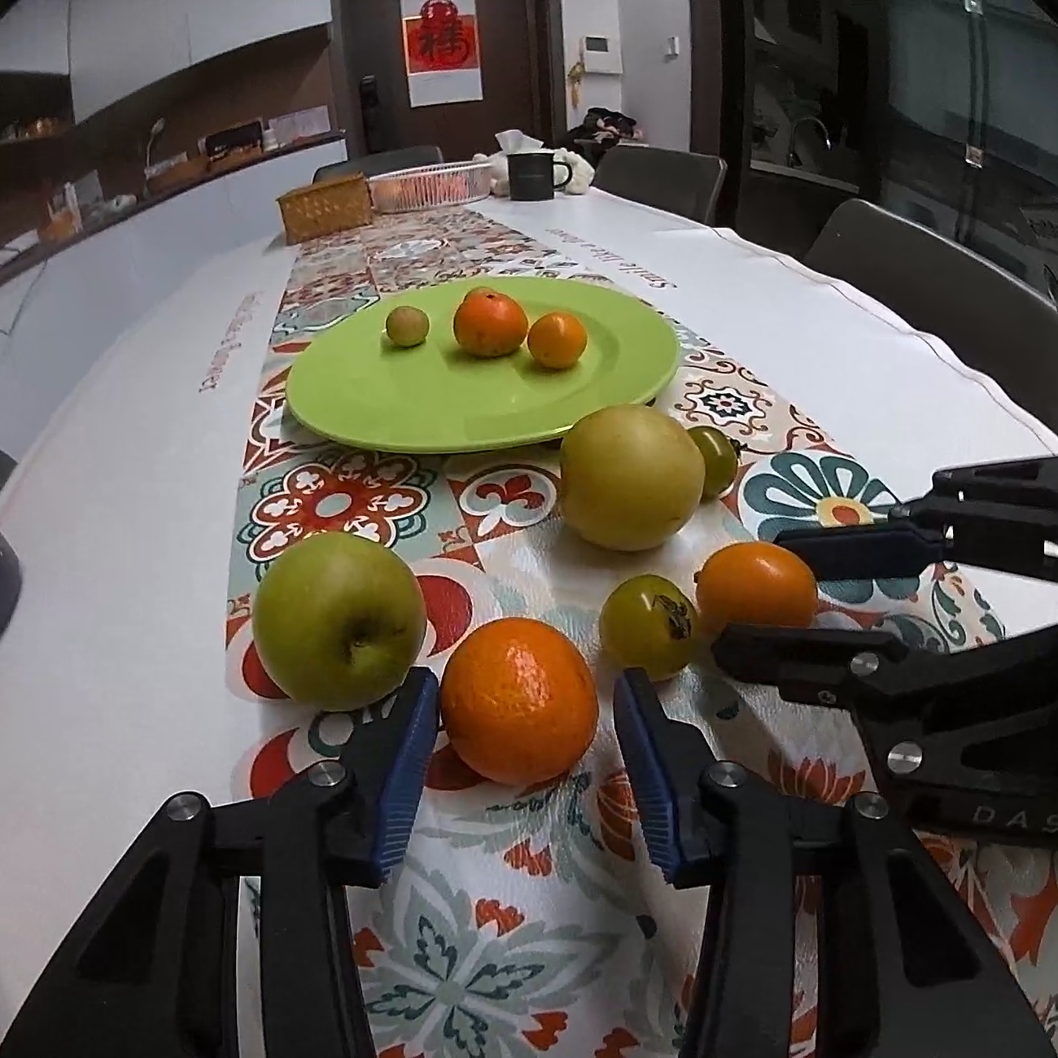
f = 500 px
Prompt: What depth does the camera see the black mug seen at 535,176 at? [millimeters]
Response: The black mug seen at 535,176 sits about 703 mm away.

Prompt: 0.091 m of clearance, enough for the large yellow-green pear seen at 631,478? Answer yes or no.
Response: yes

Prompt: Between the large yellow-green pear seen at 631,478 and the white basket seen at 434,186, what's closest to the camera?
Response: Pretty sure it's the large yellow-green pear.

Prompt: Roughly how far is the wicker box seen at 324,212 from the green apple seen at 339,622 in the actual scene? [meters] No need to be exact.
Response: Around 0.86 m, point to point.

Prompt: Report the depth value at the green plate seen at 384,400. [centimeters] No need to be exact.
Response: The green plate seen at 384,400 sits about 24 cm away.

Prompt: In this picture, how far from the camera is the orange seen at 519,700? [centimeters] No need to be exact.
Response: Roughly 10 cm.

